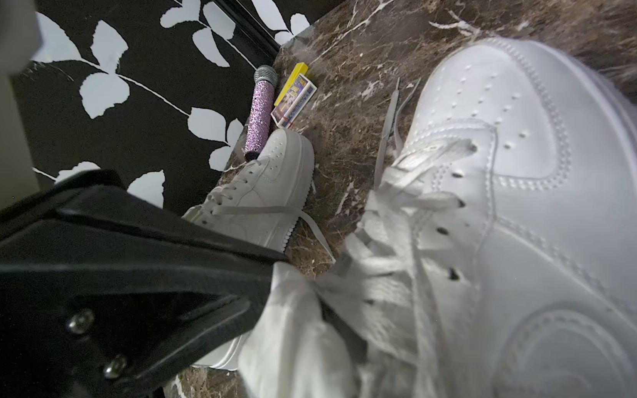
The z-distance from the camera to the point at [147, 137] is 0.573 m.
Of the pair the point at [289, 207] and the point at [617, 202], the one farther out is the point at [289, 207].
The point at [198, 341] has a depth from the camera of 0.091 m.
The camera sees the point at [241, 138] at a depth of 0.614 m.
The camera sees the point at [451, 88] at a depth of 0.119 m.
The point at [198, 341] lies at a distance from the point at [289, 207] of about 0.224 m.
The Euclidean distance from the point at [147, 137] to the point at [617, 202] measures 0.687 m.
